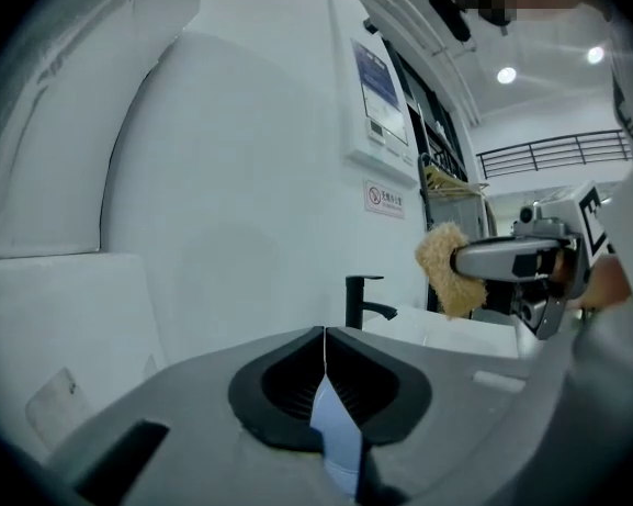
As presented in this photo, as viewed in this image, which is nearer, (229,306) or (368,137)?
(229,306)

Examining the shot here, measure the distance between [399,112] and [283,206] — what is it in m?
0.81

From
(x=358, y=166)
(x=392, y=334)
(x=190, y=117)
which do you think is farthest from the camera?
(x=358, y=166)

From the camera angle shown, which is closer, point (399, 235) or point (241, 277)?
point (241, 277)

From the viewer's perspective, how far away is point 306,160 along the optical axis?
0.40 metres

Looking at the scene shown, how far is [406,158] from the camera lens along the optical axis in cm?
60.5

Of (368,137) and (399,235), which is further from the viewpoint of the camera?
(399,235)

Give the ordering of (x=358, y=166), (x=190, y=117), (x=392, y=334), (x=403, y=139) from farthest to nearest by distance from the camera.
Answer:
(x=403, y=139)
(x=358, y=166)
(x=392, y=334)
(x=190, y=117)

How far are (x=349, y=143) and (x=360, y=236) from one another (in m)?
0.31

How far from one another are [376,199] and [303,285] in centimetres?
40.3

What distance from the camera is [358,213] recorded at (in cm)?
50.5

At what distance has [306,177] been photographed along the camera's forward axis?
406 millimetres

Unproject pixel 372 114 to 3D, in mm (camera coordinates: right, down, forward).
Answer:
(210, -531, 498)

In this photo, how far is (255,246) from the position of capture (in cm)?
33.6

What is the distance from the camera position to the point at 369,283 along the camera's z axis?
0.52 metres

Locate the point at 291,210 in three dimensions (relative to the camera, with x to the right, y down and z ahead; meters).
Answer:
(-0.061, -0.102, 0.384)

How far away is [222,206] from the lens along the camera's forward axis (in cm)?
29.7

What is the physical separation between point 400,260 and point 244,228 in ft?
1.88

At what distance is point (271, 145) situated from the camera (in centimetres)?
34.9

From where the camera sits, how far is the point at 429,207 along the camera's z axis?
687 millimetres

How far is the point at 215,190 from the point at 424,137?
2141mm

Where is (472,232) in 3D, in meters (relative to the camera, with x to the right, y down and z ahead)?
(0.926, -0.118, 0.752)

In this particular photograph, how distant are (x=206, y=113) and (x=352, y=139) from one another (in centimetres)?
41.2
